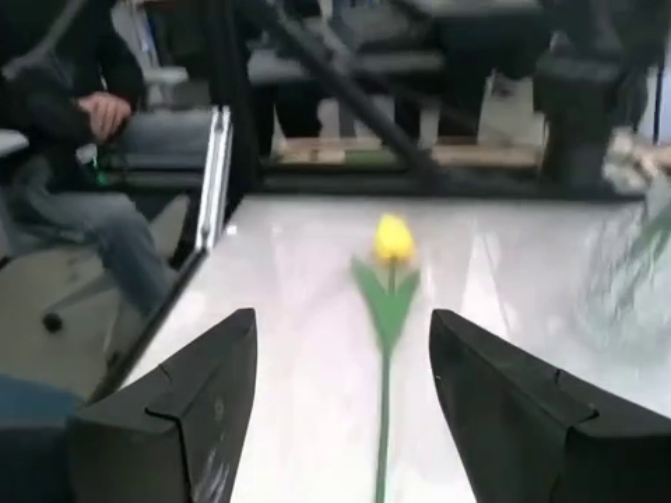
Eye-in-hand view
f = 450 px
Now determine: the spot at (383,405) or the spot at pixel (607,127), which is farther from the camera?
the spot at pixel (607,127)

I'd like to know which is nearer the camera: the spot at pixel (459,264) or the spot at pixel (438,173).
the spot at pixel (459,264)

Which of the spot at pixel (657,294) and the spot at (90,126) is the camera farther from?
the spot at (90,126)

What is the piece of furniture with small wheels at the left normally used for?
Sitting on

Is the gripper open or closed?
The gripper is open.

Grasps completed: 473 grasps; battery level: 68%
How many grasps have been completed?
473 grasps have been completed.

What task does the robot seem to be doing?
Picking up a flower

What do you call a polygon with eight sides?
An octagon

